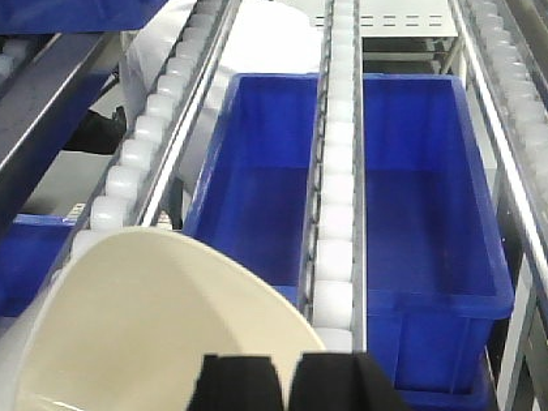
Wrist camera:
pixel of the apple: no apple in view
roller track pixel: (335, 166)
